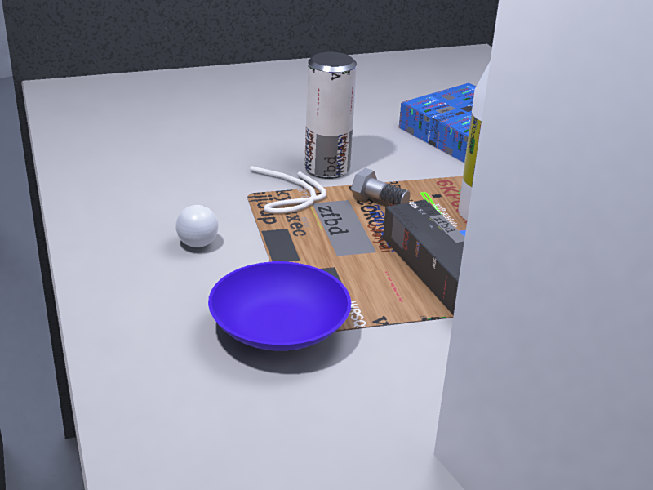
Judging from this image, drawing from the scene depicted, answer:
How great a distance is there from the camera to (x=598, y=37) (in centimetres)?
44.6

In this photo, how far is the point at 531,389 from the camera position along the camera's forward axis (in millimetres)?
559

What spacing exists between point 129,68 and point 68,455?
0.682 m

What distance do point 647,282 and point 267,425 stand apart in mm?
343

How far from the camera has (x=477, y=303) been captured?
590mm

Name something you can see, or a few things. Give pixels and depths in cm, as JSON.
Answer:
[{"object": "bolt", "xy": [377, 189], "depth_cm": 98.6}]

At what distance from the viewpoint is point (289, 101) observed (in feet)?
4.037

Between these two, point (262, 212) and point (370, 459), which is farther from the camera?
point (262, 212)

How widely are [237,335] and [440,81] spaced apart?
68.5 centimetres

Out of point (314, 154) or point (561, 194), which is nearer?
point (561, 194)

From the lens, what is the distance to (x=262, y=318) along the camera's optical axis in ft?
2.655

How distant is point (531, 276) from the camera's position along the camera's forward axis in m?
0.534

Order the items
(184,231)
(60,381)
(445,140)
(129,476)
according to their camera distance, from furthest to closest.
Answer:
(60,381), (445,140), (184,231), (129,476)

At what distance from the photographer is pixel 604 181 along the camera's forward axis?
46.5cm

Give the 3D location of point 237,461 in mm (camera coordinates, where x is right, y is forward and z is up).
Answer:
(-65, 670, -158)

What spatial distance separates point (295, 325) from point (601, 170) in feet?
1.286

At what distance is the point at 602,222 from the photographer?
0.472 m

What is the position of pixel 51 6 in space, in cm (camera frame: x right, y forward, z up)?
(-36.1, 121.3, 31.4)
